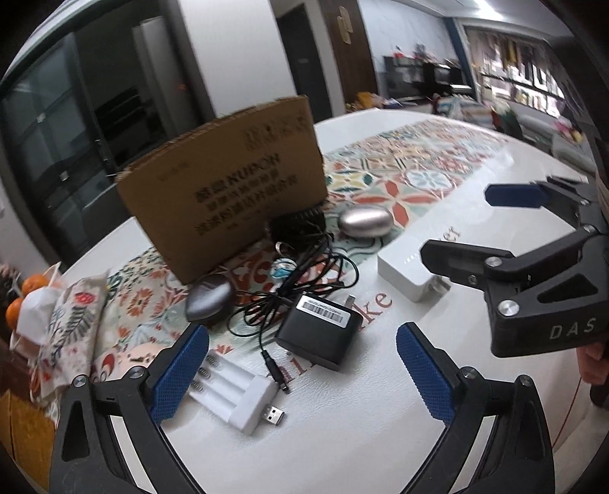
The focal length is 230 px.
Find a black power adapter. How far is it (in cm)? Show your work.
Position in the image: (318, 330)
Endpoints: (287, 313), (350, 344)
Span in pixels = √((350 - 287)² + (344 - 313)²) = 70 px
True span ≈ 4.8 cm
Depth = focal length · true span / span in pixels = 230 · 4.8 / 70 = 15.8 cm
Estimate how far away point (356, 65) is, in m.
2.10
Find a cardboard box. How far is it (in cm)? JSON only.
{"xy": [204, 194], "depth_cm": 21.8}
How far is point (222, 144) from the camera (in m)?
0.20
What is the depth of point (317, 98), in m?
2.74
